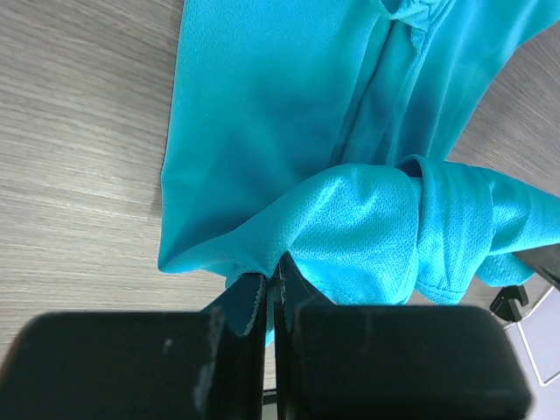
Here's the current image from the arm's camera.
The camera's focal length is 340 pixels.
I'd like the distance from the camera to the surface at column 228, row 176. Report lengths in centimetres.

20.3

Estimate depth: the surface at column 147, row 238. Report lengths in centimetres.

22.2

Any idea how far the surface at column 228, row 176 is from the surface at column 212, row 24 in centimetres?

8.0

